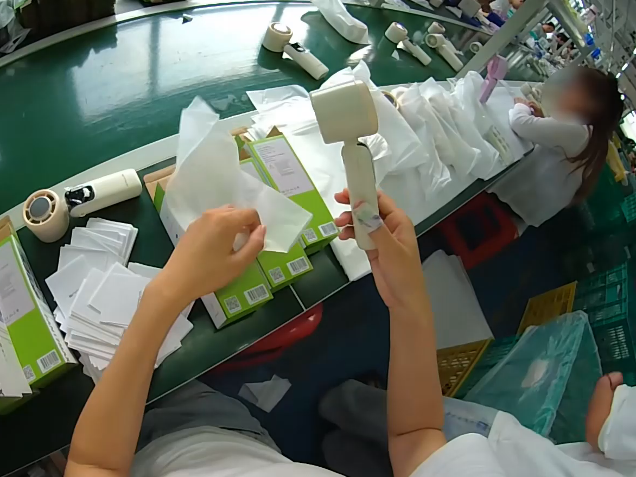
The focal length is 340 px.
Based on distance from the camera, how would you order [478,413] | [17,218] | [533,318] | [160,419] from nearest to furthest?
[17,218], [160,419], [478,413], [533,318]

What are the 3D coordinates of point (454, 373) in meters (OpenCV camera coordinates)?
(0.568, 0.510, 1.182)

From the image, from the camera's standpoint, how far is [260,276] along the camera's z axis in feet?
1.25

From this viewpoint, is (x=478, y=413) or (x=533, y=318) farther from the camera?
(x=533, y=318)

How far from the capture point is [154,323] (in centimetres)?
27.2

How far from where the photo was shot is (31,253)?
0.32m

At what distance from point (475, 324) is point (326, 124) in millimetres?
1686

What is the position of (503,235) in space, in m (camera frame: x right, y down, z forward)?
(0.834, -0.040, 1.336)

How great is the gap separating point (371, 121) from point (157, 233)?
0.30 metres

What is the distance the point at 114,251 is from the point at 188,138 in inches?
6.80

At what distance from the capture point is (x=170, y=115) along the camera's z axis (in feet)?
1.60

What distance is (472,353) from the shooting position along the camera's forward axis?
1090mm

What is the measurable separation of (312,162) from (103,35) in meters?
0.61

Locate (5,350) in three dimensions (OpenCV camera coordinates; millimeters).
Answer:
(-291, 98, 199)

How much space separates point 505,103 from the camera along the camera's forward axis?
42.03 inches

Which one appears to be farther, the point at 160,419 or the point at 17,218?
the point at 160,419

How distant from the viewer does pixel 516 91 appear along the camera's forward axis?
1285 mm

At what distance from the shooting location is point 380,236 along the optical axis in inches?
12.37

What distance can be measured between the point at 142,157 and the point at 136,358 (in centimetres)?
30.6

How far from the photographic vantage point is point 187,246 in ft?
0.99

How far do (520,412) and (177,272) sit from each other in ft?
2.52

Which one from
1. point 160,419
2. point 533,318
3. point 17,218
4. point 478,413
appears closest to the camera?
point 17,218

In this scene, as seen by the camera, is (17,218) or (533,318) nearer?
(17,218)
